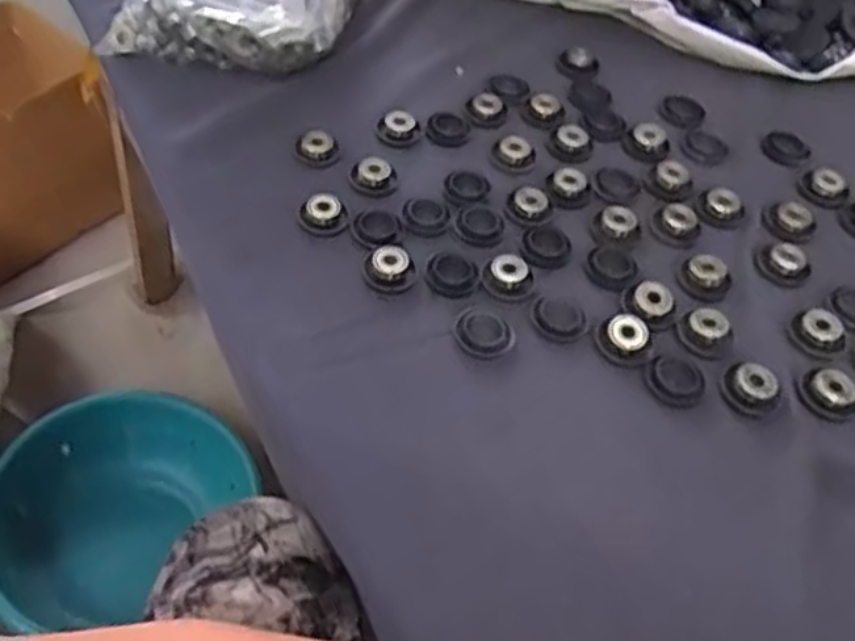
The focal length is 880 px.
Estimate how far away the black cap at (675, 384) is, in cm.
49.6
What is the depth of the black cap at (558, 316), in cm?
52.4
